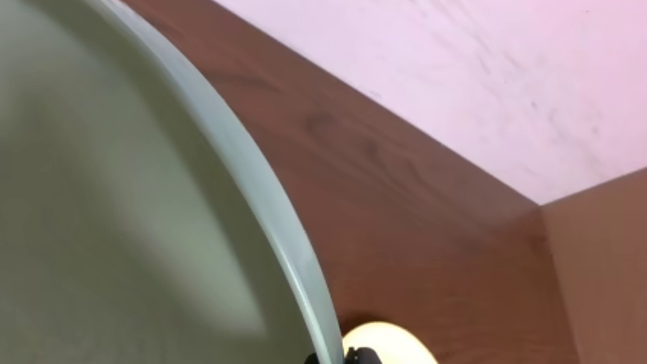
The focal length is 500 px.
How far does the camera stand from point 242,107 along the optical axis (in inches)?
18.24

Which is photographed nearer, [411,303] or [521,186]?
[411,303]

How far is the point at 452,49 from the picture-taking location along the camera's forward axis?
0.565m

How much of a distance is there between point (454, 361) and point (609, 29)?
40.5 cm

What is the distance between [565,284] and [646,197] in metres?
0.184

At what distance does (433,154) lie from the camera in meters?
0.687

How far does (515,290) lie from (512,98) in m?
0.270

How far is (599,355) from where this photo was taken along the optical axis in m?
0.722

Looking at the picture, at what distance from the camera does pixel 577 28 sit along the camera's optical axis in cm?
54.5

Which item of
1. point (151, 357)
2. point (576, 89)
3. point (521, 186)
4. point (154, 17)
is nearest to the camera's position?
point (151, 357)

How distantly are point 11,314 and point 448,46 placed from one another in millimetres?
509

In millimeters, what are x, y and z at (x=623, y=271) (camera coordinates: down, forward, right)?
(139, 745, 464)

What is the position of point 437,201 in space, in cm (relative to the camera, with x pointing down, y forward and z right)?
(2.6, 64.4, 15.0)

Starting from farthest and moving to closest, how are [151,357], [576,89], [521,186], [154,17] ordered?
[521,186]
[576,89]
[154,17]
[151,357]

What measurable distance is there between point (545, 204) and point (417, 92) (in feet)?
1.363

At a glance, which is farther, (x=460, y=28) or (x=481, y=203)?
(x=481, y=203)

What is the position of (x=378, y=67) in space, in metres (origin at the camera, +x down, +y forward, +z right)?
(-0.132, 0.583, 0.064)

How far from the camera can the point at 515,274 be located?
0.716 meters

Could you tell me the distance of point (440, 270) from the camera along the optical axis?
584 mm

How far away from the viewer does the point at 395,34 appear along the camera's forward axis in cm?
54.1

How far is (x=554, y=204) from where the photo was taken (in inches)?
34.30

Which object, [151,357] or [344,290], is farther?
[344,290]

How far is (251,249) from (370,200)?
1.443ft
